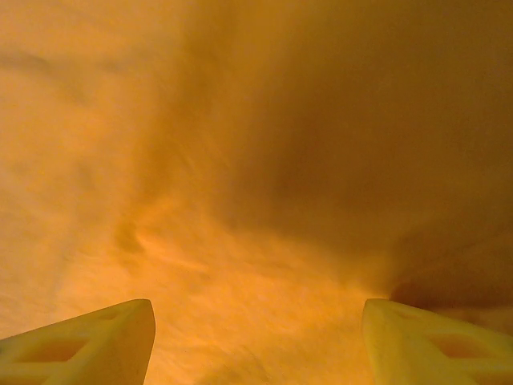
gripper approach distance the orange cloth near [241, 184]: 35 mm
TCP line-up move for the orange cloth near [241, 184]: left: 6 mm, then up: 27 mm
